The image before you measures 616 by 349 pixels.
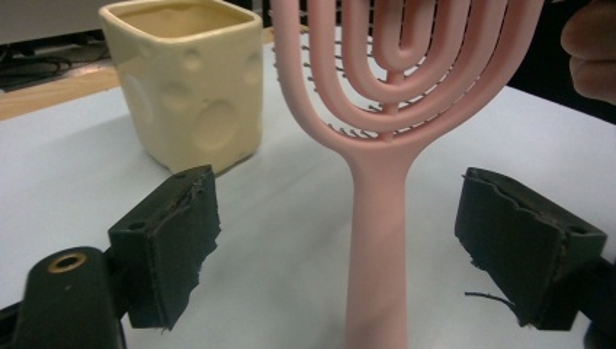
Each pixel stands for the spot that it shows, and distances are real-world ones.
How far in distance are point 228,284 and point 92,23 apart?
163.6 centimetres

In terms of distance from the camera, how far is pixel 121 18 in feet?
0.683

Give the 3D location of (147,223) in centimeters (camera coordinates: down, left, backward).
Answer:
(1.0, 3.4, -6.6)

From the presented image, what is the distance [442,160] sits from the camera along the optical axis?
0.979 ft

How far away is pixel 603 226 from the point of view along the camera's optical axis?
253mm

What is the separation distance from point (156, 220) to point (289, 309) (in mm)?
132

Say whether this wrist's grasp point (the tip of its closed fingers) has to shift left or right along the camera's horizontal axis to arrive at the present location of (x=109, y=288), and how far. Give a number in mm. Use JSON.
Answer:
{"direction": "left", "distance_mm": 44}

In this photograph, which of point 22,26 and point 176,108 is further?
point 22,26

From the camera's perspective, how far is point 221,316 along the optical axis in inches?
6.79

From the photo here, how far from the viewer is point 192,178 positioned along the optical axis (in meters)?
0.089

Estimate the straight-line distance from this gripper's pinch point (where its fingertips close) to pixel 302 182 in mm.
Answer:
145

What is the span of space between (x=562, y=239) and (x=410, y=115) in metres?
0.052

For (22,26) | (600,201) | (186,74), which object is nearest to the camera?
(186,74)

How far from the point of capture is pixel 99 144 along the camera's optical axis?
267 millimetres

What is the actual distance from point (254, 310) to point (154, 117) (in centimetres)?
13.8

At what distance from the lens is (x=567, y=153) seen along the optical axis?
1.078 ft

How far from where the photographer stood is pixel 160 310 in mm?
67

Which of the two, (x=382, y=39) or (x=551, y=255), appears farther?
(x=382, y=39)

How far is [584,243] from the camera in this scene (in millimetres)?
63

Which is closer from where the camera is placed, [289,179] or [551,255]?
[551,255]

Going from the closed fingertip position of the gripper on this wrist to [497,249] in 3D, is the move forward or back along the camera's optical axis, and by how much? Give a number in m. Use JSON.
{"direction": "back", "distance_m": 0.033}

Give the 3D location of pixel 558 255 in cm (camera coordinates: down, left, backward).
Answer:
(1.7, -5.2, -6.5)

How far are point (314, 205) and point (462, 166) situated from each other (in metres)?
0.153

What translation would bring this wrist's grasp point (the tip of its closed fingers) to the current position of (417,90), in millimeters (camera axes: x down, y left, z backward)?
(-33, -24, 18)

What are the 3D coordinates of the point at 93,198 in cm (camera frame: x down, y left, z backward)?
(1.7, 15.3, -22.4)

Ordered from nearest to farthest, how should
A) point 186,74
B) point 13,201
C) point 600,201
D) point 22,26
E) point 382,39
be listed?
point 382,39 → point 186,74 → point 13,201 → point 600,201 → point 22,26

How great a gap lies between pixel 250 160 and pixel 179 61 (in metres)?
0.111
